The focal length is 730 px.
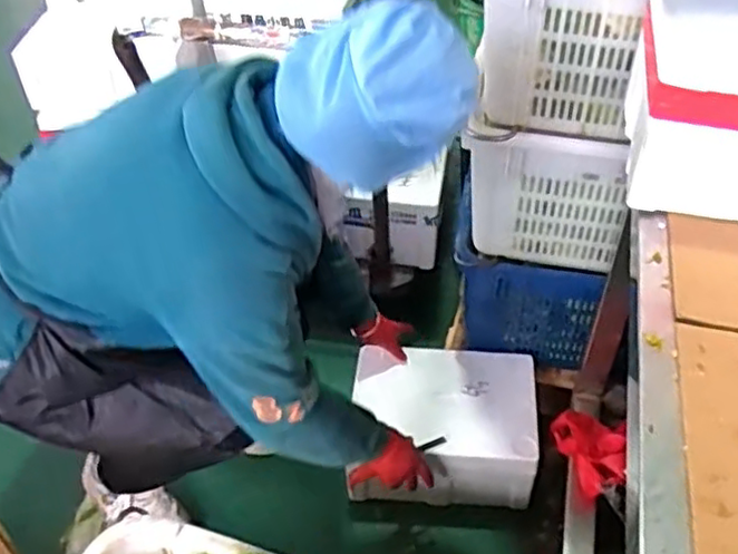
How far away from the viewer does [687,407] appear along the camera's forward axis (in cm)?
62.0

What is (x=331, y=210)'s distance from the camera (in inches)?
33.94

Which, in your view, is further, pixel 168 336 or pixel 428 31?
pixel 168 336

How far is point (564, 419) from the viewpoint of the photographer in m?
1.299

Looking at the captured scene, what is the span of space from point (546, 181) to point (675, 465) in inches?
24.68

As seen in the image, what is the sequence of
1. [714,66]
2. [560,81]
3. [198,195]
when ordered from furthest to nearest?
[560,81] > [198,195] > [714,66]

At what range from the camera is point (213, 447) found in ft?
3.622

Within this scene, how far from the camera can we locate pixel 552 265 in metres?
1.244

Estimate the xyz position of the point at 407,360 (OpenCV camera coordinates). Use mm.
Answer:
(76, 157, 1383)

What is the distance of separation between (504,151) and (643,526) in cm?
67.4

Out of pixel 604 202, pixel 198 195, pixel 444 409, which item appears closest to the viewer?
pixel 198 195

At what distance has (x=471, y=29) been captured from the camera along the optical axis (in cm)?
141.8

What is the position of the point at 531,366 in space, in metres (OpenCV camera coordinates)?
(0.316, 0.173, 1.394)

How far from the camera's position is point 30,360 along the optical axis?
956 mm

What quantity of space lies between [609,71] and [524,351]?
1.970ft

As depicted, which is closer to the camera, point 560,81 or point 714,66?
point 714,66

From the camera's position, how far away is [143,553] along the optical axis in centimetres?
101.8

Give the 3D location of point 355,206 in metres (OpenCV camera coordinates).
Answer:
(-0.024, -0.136, 1.416)

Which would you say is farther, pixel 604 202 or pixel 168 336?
pixel 604 202

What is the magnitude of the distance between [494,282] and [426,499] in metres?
0.441

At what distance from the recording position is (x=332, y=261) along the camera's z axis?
1227 mm

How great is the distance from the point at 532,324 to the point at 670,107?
2.231 ft

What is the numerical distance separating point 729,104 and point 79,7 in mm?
1450
